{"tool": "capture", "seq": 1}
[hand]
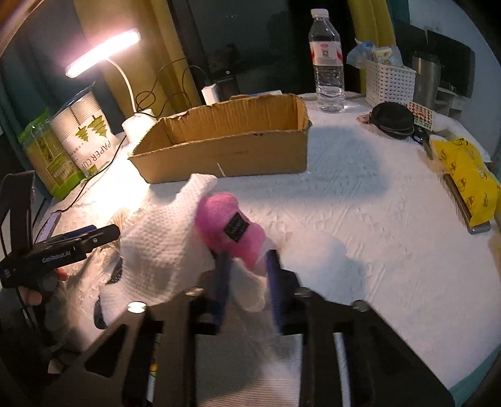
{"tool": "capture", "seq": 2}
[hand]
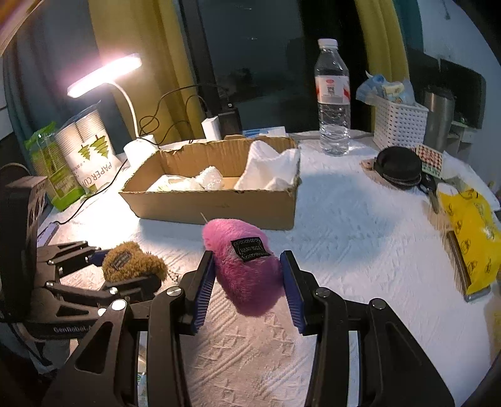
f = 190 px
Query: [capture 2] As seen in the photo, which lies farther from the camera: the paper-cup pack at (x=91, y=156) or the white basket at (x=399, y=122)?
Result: The paper-cup pack.
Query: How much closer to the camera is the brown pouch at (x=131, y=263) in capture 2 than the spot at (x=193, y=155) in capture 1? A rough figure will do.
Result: 3 inches.
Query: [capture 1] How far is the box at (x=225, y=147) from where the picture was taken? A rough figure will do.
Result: 9 inches.
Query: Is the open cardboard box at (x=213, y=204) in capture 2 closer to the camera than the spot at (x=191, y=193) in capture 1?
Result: Nope.
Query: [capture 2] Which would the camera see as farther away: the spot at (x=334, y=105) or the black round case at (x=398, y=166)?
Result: The spot at (x=334, y=105).
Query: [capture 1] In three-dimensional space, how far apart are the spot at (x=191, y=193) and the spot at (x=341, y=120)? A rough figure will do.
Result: 12 inches.
